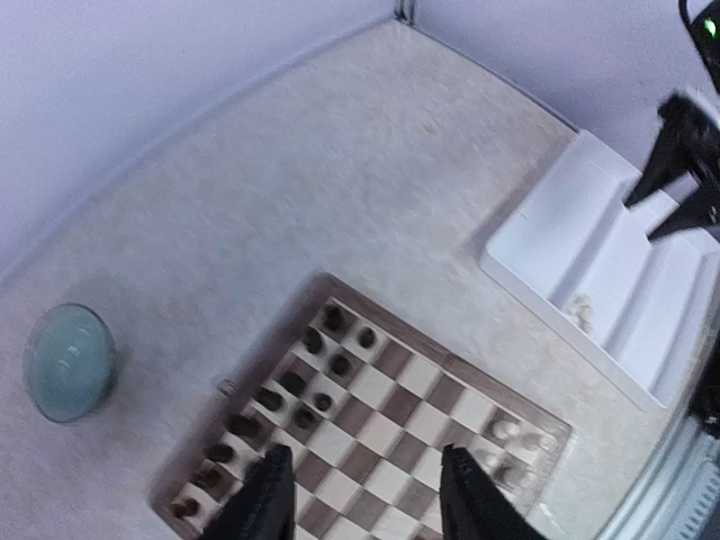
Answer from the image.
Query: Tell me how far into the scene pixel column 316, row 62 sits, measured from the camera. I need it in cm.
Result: 60.4
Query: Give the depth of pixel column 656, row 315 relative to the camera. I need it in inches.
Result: 15.4
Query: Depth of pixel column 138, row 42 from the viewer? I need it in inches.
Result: 14.8
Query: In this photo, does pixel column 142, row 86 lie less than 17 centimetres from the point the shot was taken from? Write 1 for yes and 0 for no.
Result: 0
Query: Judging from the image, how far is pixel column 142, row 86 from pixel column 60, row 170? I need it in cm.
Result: 15.6
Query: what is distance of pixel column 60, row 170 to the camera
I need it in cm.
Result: 40.6
